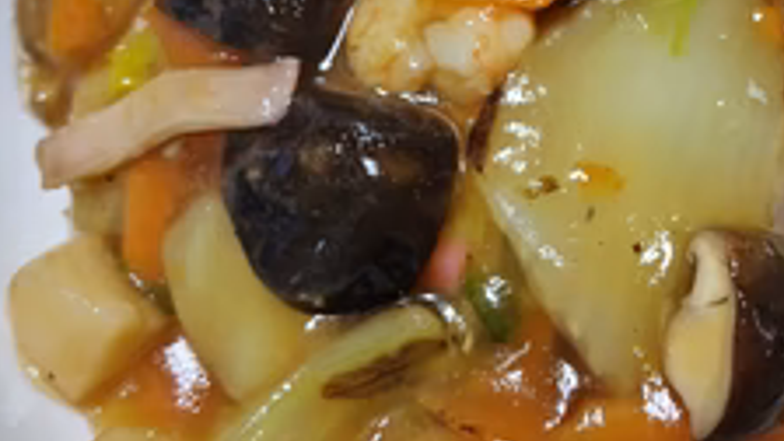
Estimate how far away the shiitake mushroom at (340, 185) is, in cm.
16.9
